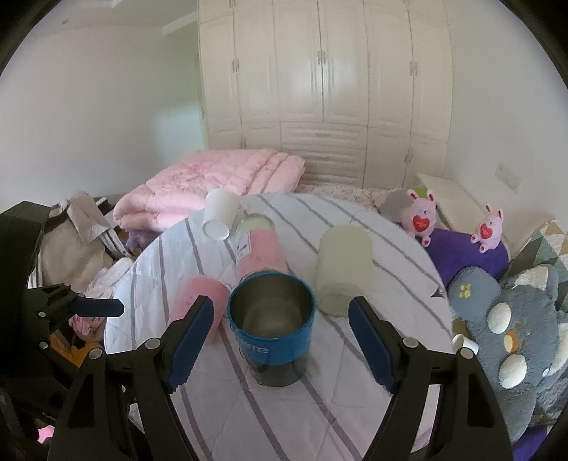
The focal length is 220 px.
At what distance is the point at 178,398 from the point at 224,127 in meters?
2.250

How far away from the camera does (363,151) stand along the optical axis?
1.732m

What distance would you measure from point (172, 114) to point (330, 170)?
2.360 m

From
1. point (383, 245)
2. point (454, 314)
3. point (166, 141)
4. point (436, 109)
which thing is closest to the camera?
point (383, 245)

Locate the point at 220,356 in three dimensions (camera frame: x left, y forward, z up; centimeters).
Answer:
(6.9, 22.1, -13.1)

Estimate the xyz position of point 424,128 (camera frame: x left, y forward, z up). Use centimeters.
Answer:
(-124.4, 139.6, 99.3)

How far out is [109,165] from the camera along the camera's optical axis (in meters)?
1.876

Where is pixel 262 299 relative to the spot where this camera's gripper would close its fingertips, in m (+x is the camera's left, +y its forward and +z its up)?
(0.017, 0.058, -0.013)

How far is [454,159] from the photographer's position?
1.284 metres

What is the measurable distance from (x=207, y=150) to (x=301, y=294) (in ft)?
5.771

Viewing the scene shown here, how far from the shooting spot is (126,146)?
2.014 m

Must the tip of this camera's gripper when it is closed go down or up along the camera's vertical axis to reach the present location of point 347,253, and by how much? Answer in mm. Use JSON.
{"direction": "up", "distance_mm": 24}

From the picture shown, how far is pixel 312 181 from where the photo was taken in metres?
2.038

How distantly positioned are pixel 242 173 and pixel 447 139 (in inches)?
70.43

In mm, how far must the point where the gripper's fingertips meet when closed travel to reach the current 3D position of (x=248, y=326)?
54

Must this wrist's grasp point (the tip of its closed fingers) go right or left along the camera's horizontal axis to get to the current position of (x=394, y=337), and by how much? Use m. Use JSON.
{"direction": "right", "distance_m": 0.047}

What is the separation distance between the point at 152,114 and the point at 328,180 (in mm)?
2428

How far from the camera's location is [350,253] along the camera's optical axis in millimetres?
260

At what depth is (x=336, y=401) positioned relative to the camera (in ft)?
0.566

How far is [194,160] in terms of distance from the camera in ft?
4.740

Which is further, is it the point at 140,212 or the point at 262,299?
the point at 140,212

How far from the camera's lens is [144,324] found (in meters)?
0.249

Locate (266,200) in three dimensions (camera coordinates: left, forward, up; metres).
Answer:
(0.033, 0.518, 0.103)

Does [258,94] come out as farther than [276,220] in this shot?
Yes

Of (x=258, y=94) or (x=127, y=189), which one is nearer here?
(x=258, y=94)

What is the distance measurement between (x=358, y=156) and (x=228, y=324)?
1.911 m

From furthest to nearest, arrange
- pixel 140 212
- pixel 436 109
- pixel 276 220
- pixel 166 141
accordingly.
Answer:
pixel 166 141
pixel 436 109
pixel 140 212
pixel 276 220
